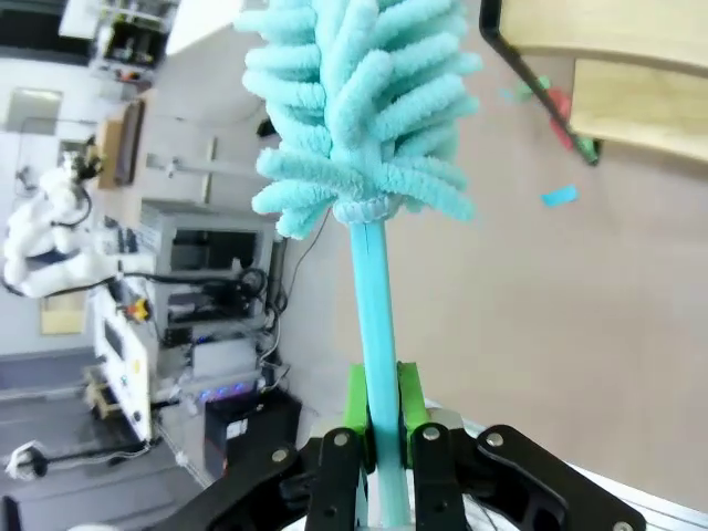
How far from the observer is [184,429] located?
328.7cm

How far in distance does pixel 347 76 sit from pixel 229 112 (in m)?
2.935

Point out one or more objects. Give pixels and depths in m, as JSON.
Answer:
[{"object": "shelf", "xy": [620, 77], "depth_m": 0.280}, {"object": "blue scrap", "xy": [559, 196], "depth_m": 0.476}]

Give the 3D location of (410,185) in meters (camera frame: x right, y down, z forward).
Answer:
(0.014, -0.023, 0.103)

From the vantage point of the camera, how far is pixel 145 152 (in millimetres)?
1507

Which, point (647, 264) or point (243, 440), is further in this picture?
point (243, 440)

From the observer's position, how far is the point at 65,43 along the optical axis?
359.2 centimetres

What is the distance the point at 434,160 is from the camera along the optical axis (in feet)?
0.356

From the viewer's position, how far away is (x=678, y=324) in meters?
0.376

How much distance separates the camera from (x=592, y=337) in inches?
17.90

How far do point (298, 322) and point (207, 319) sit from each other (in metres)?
0.487

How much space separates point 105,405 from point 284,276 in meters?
2.661

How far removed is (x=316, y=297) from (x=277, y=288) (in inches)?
12.39

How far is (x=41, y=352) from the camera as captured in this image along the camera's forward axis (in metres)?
3.898

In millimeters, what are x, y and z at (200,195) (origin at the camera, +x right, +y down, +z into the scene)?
(-1167, -573, 2798)

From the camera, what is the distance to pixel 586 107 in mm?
307

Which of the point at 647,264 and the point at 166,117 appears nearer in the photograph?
the point at 647,264
